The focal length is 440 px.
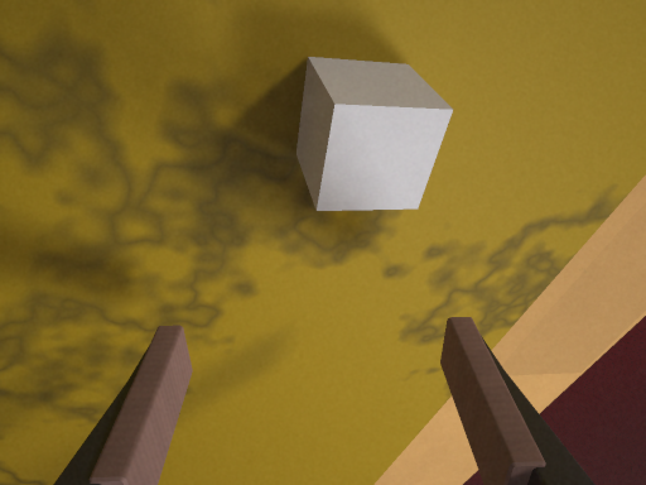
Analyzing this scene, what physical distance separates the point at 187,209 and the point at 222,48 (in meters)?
0.041

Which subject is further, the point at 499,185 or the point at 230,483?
the point at 230,483

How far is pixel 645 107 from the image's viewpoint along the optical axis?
0.124m

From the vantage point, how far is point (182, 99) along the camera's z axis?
0.093 m

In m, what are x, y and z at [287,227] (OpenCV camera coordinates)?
(-0.010, -0.004, 0.124)

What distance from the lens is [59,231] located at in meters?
0.108

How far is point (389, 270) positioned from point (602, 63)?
82 millimetres

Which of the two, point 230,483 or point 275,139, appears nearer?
point 275,139

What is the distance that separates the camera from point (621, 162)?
137 millimetres

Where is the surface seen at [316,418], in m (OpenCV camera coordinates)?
(-0.003, 0.083, 0.206)

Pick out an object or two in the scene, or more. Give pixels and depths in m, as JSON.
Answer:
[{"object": "block", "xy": [369, 134], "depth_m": 0.082}]

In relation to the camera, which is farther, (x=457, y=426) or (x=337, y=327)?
(x=457, y=426)

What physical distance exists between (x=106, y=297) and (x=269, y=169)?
0.062 m

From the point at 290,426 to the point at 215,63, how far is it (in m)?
0.169

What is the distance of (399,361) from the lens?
188 mm

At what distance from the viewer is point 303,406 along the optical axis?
195 mm

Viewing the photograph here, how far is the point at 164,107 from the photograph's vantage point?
0.094 metres

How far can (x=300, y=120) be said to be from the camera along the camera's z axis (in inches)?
4.02
